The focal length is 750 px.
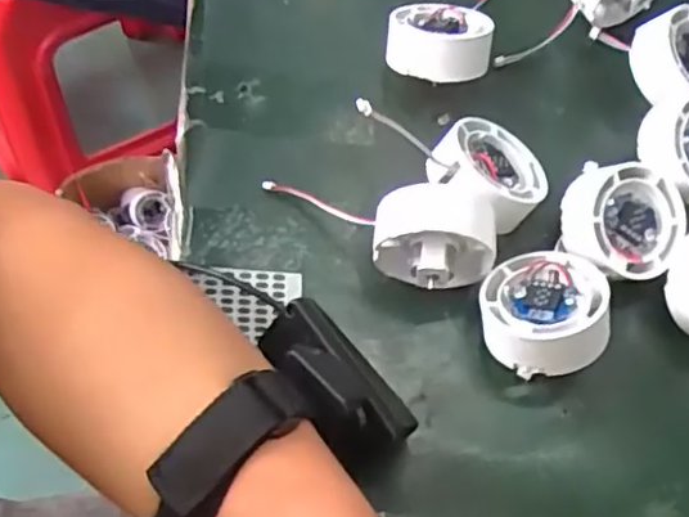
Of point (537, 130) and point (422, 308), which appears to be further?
point (537, 130)

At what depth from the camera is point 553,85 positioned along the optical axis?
17.98 inches

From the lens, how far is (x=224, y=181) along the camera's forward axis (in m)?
0.378

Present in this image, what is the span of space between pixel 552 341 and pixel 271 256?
5.37 inches

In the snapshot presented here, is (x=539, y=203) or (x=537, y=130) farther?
(x=537, y=130)

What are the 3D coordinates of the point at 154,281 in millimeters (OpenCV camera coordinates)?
(-71, 8, 284)

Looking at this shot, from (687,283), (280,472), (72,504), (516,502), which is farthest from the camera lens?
(72,504)

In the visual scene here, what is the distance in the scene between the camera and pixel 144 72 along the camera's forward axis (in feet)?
4.974

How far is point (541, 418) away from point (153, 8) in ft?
2.128

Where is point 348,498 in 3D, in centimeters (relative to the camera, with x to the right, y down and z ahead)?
(0.2, 7.8, 24.7)

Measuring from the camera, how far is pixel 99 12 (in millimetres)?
830

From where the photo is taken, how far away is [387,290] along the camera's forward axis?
0.363m

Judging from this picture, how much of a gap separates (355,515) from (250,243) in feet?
0.522

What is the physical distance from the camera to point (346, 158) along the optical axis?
1.274 ft

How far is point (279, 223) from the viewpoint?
0.372m

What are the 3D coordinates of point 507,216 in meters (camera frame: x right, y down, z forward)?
(0.076, -0.020, 0.351)

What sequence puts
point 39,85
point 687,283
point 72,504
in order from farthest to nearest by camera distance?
point 39,85, point 72,504, point 687,283

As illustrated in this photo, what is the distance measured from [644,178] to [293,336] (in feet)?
0.601

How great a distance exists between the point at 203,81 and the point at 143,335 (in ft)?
0.603

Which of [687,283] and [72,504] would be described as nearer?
[687,283]

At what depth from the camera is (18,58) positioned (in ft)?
2.977

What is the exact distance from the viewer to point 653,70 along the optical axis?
0.399m

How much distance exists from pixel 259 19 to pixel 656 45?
0.735ft
